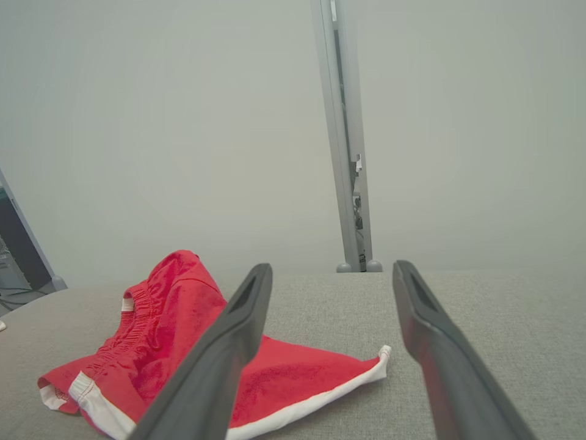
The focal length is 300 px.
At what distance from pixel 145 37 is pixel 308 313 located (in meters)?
0.67

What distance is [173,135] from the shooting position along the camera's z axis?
0.73 meters

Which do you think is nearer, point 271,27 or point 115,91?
point 271,27

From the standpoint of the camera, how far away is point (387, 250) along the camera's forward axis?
70.2 centimetres

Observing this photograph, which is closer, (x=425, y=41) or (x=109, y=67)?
(x=425, y=41)

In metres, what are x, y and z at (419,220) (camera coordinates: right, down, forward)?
(0.283, 0.001, 0.651)

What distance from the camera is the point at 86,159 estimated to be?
0.81 meters

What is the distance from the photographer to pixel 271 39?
605mm

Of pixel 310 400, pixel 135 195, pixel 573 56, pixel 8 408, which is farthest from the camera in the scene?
pixel 135 195

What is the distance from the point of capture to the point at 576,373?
20.8cm

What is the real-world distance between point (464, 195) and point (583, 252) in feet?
0.91

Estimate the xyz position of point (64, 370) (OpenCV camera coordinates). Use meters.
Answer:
(-0.214, 0.141, 0.300)

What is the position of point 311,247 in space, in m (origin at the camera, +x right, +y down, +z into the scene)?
(0.046, 0.067, 0.745)

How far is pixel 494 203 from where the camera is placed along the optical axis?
58.7 cm

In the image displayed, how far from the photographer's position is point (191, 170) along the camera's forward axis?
29.51 inches

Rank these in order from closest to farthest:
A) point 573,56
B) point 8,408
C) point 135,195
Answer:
point 8,408
point 573,56
point 135,195

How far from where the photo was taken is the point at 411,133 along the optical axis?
0.60 meters

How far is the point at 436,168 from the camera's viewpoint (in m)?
0.60

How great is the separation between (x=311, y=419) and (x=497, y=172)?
1.903ft

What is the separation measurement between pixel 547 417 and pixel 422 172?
502 mm

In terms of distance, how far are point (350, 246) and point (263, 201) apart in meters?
0.23

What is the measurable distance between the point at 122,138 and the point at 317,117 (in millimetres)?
475
